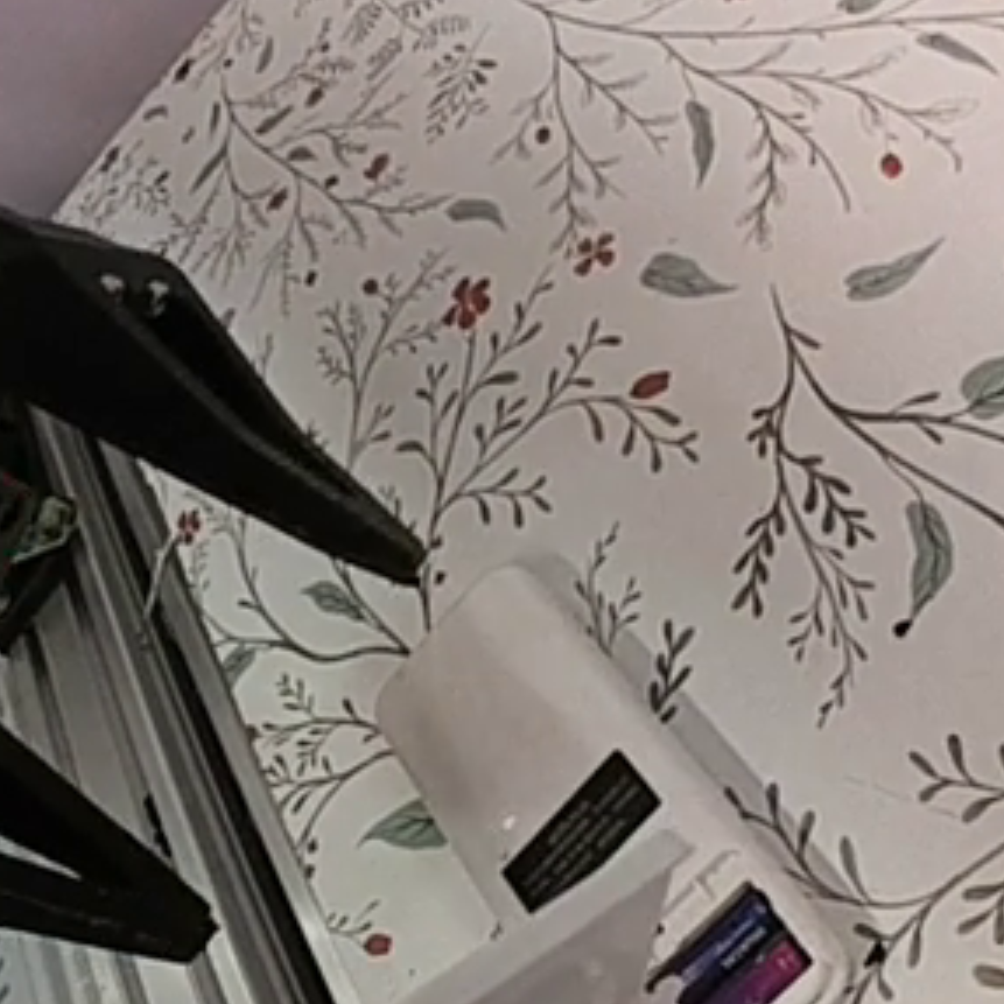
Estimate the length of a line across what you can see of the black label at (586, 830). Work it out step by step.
Real span ≈ 3.6 cm
Opposite edges: (520, 898), (641, 776)
Span in the image = √((641 − 520)² + (898 − 776)²) = 172 px
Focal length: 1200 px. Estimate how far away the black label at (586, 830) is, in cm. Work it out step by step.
Depth = focal length × real span / span in the image = 1200 × 3.6 / 172 = 25.1 cm
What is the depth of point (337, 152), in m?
0.45
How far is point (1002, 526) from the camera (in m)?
0.21
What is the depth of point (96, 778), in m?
0.40
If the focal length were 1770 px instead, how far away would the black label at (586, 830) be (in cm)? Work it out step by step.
Depth = focal length × real span / span in the image = 1770 × 3.6 / 172 = 37.0 cm
